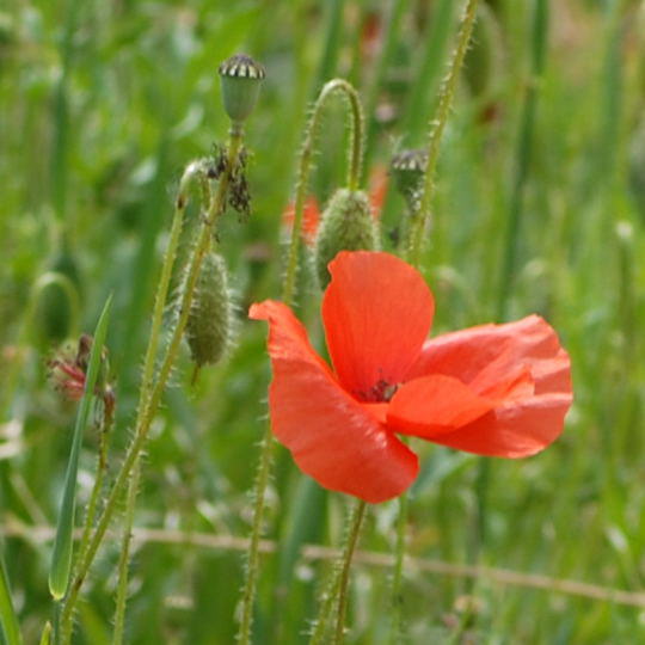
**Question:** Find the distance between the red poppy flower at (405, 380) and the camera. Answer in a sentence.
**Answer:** Its depth is about 51.3 cm.

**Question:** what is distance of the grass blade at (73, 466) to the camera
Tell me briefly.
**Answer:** Looks like 45.5 cm.

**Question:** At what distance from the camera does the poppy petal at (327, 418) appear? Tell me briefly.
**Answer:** 46.2 cm.

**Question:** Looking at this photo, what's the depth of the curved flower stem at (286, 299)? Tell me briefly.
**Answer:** Looks like 51.4 cm.

